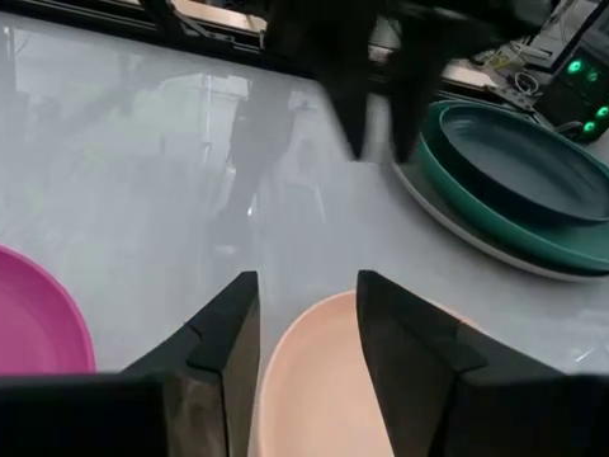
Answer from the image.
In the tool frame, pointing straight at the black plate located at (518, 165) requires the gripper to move down.
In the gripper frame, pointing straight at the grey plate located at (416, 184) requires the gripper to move down.
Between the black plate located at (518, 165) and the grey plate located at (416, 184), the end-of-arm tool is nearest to the grey plate.
